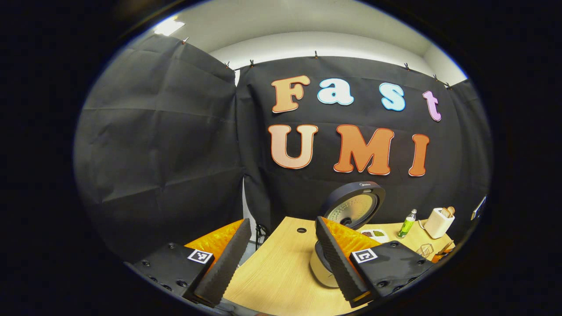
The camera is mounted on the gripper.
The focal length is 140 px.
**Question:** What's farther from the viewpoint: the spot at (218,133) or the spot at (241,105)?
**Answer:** the spot at (241,105)

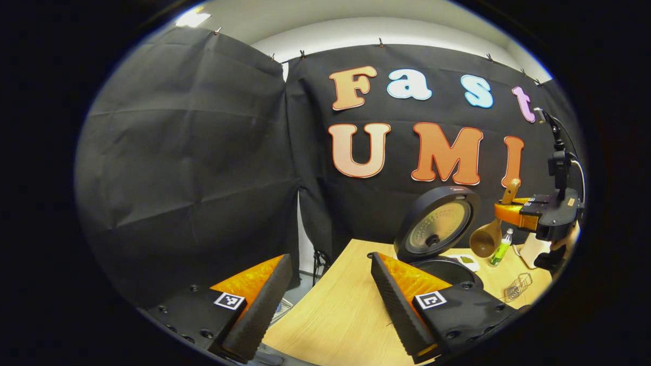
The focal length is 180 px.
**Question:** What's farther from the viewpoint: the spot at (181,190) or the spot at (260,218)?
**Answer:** the spot at (260,218)

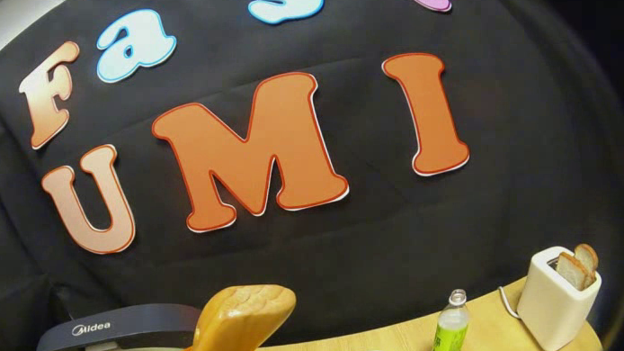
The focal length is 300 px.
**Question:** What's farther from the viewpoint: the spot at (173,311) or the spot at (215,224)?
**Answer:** the spot at (215,224)

